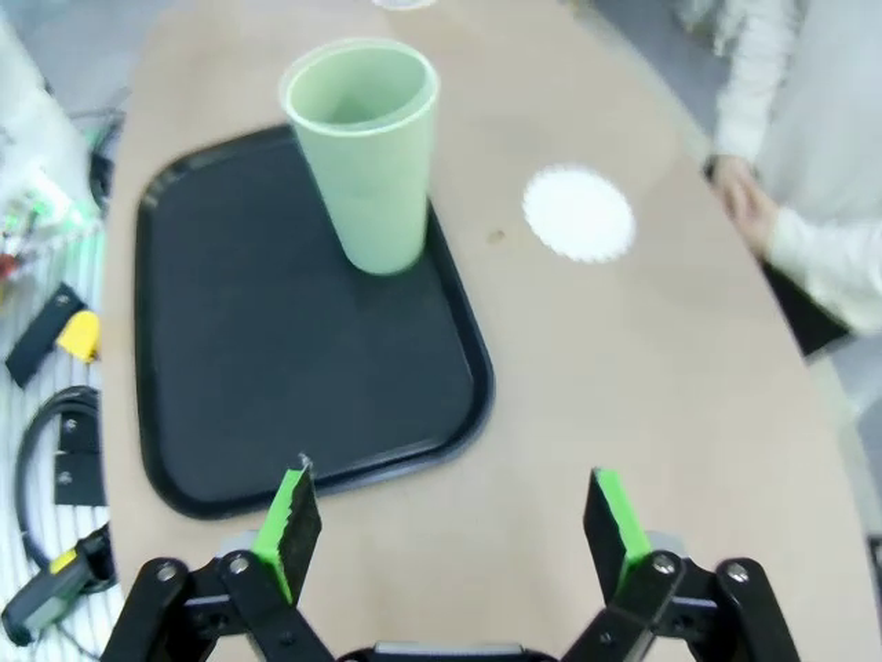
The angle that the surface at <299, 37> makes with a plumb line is 90 deg.
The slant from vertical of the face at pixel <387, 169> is 4 deg.
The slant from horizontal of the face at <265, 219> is 0 deg.
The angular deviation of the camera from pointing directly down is 24 deg.
